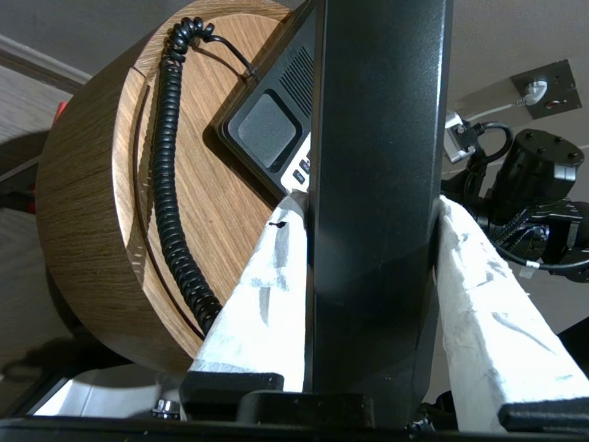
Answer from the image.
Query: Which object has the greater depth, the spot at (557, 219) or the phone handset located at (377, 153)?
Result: The spot at (557, 219) lies farther out.
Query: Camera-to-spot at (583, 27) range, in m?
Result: I'd estimate 0.541 m.
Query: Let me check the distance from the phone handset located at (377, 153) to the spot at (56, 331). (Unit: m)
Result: They're about 0.852 m apart.
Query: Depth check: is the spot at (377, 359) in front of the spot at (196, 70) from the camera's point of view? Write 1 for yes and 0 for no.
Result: 1
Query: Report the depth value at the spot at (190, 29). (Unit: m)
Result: Roughly 0.338 m.
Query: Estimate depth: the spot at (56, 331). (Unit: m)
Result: 0.788 m from the camera.
